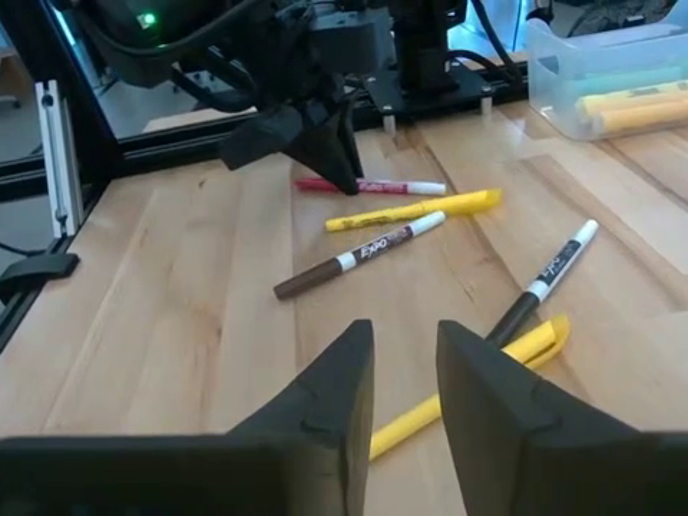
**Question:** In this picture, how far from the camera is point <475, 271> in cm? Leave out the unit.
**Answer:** 29.5

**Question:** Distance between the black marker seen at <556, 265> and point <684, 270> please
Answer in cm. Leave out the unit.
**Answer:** 7.3

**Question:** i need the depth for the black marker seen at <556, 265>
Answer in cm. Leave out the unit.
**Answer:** 27.8

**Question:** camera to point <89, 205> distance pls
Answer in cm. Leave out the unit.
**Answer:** 46.0

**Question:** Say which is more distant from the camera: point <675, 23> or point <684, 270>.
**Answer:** point <675, 23>

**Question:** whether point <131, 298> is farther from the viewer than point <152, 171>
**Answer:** No

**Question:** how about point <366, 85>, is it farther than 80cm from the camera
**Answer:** No

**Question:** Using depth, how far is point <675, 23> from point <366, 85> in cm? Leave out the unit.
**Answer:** 34.6

